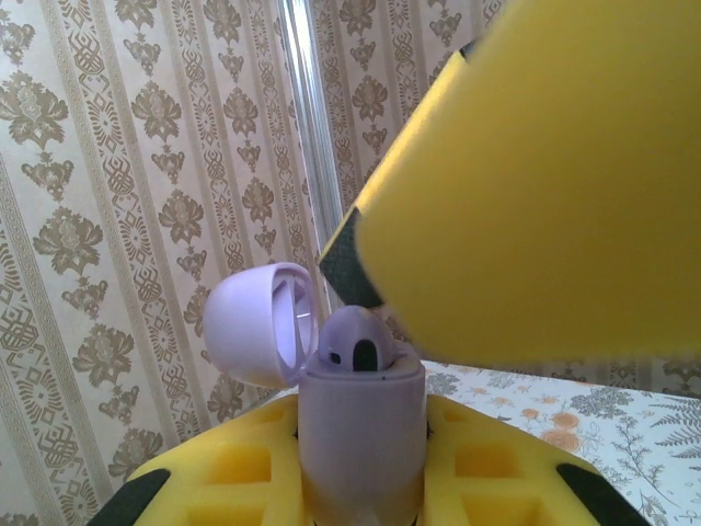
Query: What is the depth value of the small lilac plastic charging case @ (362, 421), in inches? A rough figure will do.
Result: Roughly 2 in.
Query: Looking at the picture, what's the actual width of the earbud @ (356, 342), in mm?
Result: About 11 mm across.
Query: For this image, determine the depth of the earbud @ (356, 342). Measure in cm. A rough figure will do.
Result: About 6 cm.
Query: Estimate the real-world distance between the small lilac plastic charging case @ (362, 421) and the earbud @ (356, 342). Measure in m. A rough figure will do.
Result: That's roughly 0.01 m.
